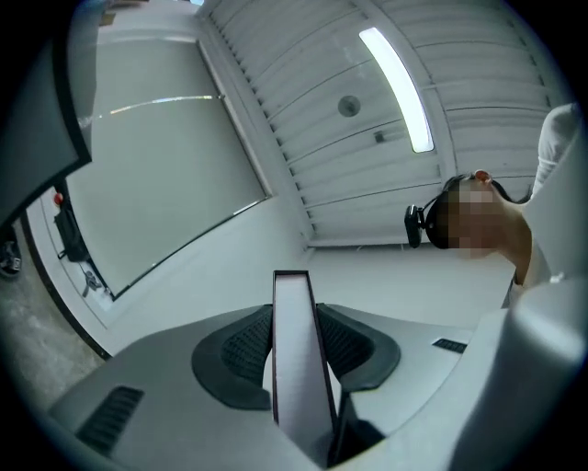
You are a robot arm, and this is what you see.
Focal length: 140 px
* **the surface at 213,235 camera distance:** 1250 mm.
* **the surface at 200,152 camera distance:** 1376 mm.
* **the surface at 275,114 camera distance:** 1607 mm.
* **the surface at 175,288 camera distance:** 951 mm.
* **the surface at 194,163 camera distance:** 1341 mm.
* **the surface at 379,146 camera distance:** 1220 mm.
